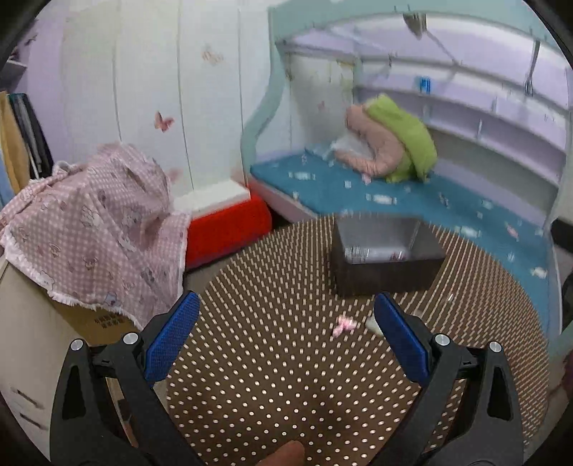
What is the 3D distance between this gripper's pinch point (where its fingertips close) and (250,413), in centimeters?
14.1

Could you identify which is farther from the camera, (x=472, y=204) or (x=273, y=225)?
(x=273, y=225)

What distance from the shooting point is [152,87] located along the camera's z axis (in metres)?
0.873

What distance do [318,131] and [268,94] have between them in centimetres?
56.5

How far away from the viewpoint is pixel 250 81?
119.6cm

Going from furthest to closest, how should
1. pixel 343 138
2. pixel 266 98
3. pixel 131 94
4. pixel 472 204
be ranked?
pixel 343 138
pixel 266 98
pixel 472 204
pixel 131 94

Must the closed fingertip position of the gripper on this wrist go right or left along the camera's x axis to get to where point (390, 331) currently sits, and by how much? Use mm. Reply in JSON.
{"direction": "right", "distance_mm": 49}

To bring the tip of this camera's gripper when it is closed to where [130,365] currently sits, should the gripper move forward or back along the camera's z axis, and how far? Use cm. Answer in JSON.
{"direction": "back", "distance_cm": 8.3}

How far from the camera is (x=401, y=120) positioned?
1.154m

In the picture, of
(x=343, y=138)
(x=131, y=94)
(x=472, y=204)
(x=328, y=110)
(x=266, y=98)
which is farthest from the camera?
(x=328, y=110)

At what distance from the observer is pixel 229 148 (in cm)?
136.9

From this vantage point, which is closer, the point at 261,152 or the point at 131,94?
the point at 131,94

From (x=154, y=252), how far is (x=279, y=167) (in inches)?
38.08

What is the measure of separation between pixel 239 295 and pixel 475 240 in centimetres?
105.1

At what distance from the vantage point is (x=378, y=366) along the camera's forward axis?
0.184 metres

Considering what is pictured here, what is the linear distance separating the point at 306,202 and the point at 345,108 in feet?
4.135

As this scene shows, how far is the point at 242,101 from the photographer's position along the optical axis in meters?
1.248

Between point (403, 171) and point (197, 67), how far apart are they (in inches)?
56.20

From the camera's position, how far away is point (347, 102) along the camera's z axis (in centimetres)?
171.1

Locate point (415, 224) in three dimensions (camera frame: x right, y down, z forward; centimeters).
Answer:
(20.2, -0.9, 30.2)

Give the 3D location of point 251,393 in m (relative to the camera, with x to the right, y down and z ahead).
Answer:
(-0.034, 0.157, 0.169)

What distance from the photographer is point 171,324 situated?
7.8 cm

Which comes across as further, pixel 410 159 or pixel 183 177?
pixel 183 177

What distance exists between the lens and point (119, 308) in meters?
0.580

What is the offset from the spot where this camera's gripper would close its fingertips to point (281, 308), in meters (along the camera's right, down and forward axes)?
(-0.007, 0.061, 0.127)

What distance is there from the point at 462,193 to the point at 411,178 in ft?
1.330

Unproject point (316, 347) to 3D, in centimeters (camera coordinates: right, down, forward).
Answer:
(3.2, 12.5, 21.2)
